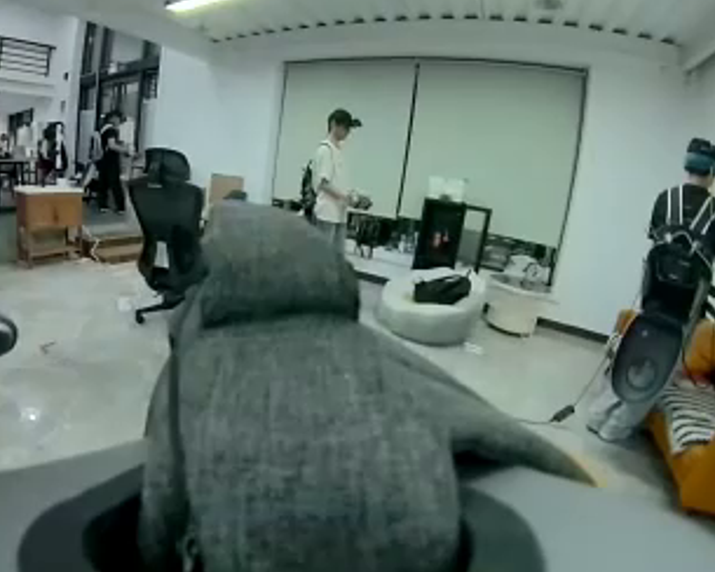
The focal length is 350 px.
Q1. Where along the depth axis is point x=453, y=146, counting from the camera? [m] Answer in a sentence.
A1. Seen from the camera, point x=453, y=146 lies at a depth of 3.33 m.

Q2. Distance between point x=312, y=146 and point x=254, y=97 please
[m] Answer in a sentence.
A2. The estimated distance from point x=254, y=97 to point x=312, y=146 is 0.98 m.

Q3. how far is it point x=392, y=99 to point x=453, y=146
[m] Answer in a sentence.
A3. The distance of point x=392, y=99 from point x=453, y=146 is about 0.79 m.

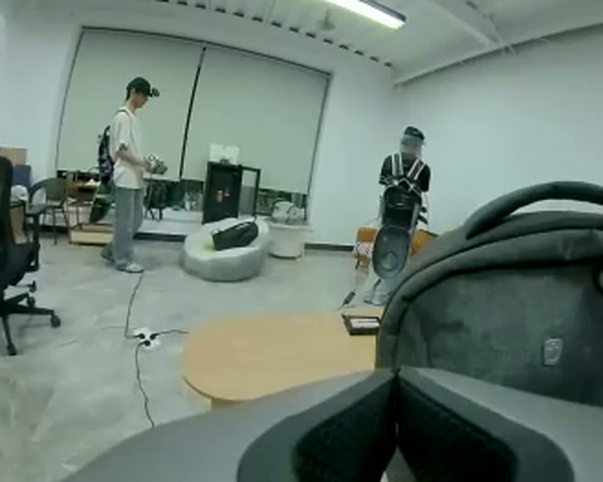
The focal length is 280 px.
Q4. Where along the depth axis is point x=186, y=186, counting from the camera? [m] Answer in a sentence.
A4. Seen from the camera, point x=186, y=186 lies at a depth of 3.39 m.

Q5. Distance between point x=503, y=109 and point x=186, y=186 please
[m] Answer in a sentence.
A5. The estimated distance from point x=186, y=186 to point x=503, y=109 is 3.49 m.

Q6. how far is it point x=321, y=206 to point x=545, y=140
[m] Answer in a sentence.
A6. The distance of point x=321, y=206 from point x=545, y=140 is about 2.74 m.

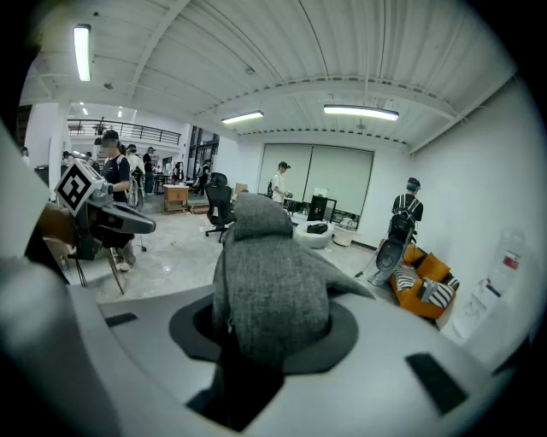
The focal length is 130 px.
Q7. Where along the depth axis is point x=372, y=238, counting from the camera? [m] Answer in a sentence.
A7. Seen from the camera, point x=372, y=238 lies at a depth of 2.71 m.

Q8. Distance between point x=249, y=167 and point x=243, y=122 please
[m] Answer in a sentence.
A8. The estimated distance from point x=243, y=122 to point x=249, y=167 is 1.44 m.

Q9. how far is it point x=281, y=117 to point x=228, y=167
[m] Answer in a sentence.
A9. The distance of point x=281, y=117 from point x=228, y=167 is about 2.76 m.

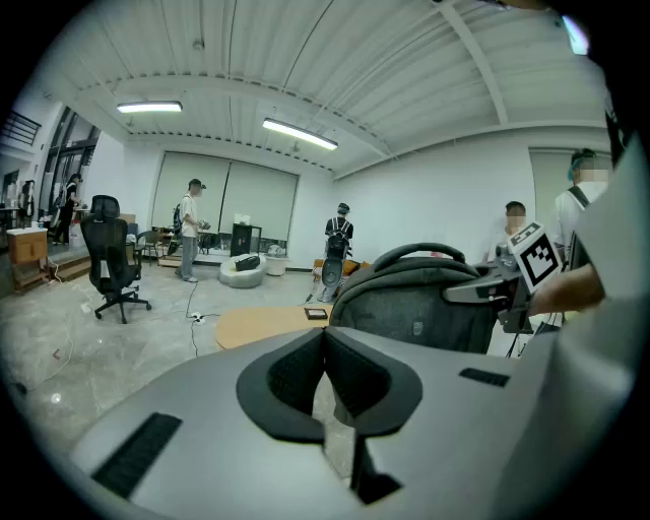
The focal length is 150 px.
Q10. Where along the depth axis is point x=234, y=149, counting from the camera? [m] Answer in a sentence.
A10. Seen from the camera, point x=234, y=149 lies at a depth of 2.57 m.

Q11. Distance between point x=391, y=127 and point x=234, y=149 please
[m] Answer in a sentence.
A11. The estimated distance from point x=234, y=149 to point x=391, y=127 is 3.01 m.

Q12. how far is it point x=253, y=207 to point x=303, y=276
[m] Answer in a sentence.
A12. The distance of point x=253, y=207 from point x=303, y=276 is about 1.94 m.

